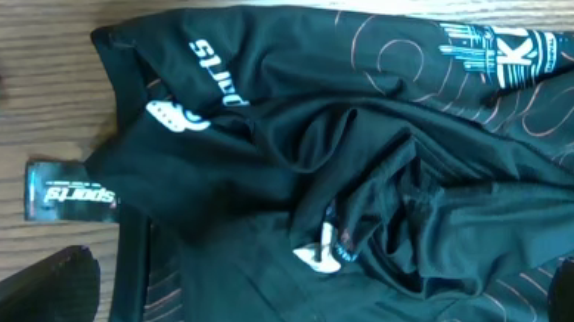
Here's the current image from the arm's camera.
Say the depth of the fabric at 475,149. About 24.9 cm
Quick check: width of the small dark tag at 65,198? About 4.1 cm
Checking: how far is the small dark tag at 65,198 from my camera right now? About 23.7 cm
